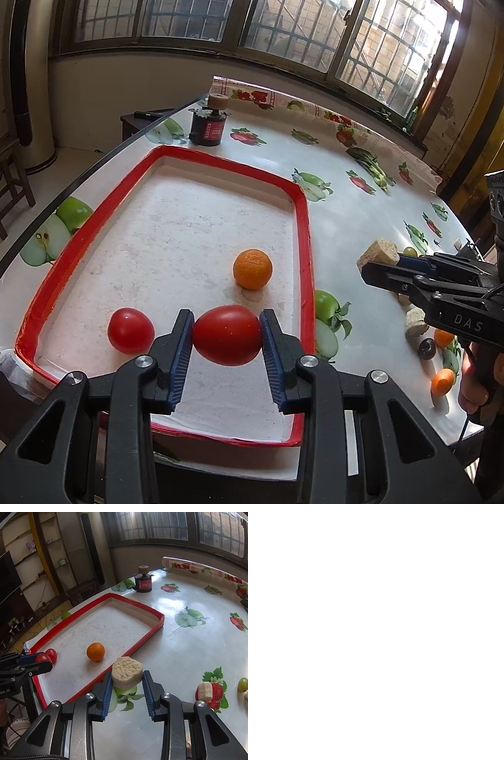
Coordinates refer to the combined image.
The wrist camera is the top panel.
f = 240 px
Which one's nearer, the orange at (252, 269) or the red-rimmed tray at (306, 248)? the orange
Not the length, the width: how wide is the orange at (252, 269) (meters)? 0.035 m
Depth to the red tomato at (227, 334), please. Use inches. 4.1 in
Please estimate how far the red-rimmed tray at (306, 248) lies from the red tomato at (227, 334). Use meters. 0.161 m
